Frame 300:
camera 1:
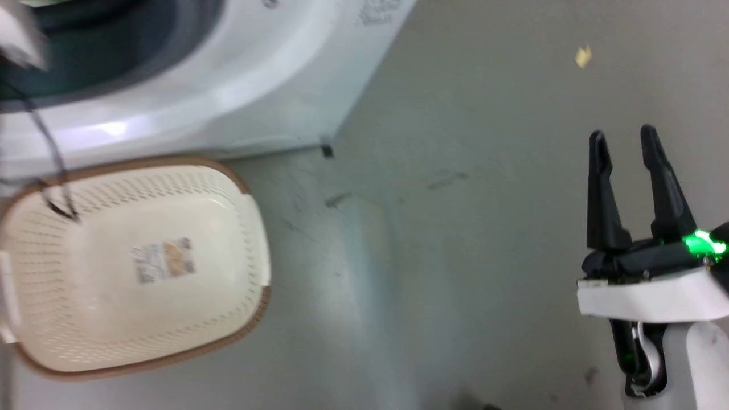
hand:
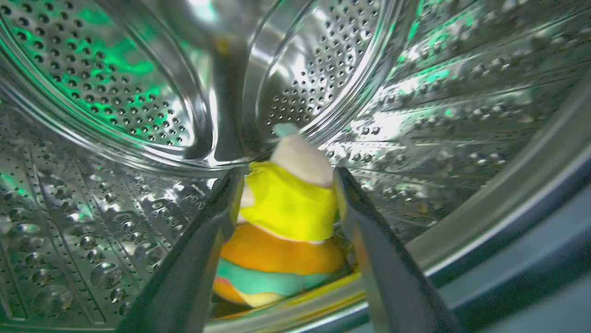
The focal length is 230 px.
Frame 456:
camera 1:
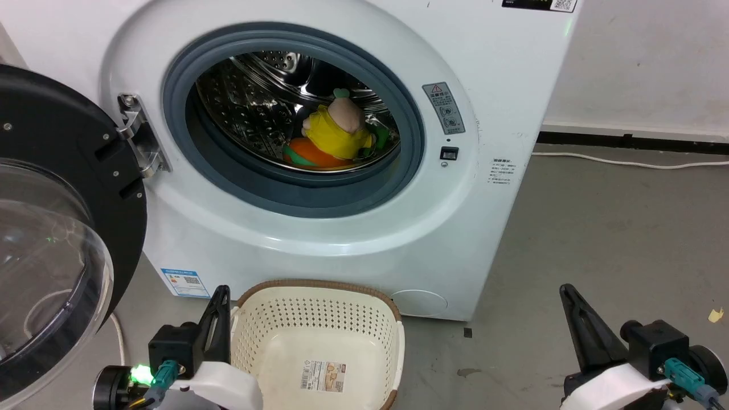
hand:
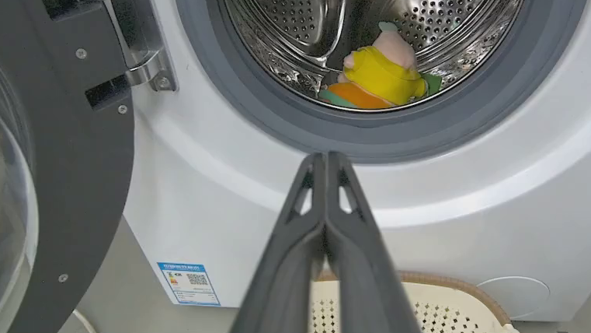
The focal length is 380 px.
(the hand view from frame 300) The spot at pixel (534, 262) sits 3.4 in from the camera.
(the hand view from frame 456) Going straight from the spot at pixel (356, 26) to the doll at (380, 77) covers 4.2 in.
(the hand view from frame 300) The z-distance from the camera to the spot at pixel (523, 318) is 3.4 in.
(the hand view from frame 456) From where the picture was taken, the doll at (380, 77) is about 20.1 in away.
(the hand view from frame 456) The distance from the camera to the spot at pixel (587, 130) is 12.9 in.
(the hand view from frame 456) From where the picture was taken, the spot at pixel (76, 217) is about 13.4 in away.
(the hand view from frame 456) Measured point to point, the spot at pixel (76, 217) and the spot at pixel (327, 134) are 9.6 in apart.
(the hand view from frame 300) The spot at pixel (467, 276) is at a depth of 3.9 in.
